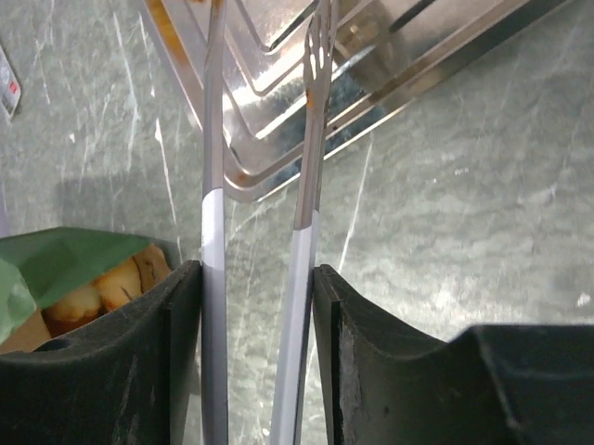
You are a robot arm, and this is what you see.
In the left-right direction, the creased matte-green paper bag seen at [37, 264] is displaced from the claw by 22.1 cm left.
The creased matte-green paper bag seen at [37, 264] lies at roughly 38.0 cm from the camera.
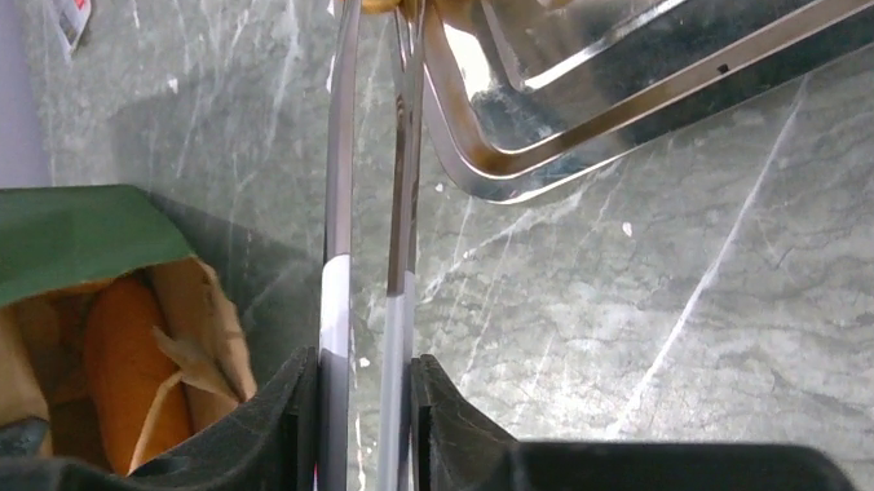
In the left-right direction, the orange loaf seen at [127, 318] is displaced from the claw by 19.0 cm left.
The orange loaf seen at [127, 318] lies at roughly 40.9 cm from the camera.
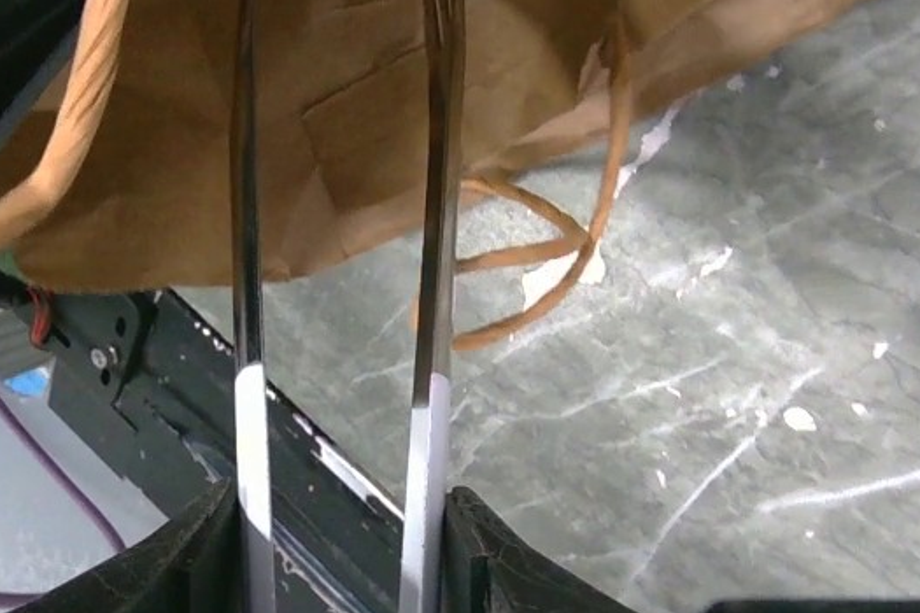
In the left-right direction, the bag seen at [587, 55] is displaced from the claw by 6.4 cm right.
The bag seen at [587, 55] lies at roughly 21.0 cm from the camera.
